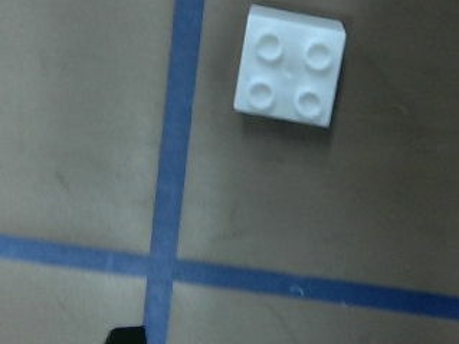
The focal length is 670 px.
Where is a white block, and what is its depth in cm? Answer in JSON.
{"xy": [291, 51], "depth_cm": 21.1}
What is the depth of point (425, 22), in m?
0.214
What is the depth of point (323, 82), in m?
0.213
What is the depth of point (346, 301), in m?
0.240
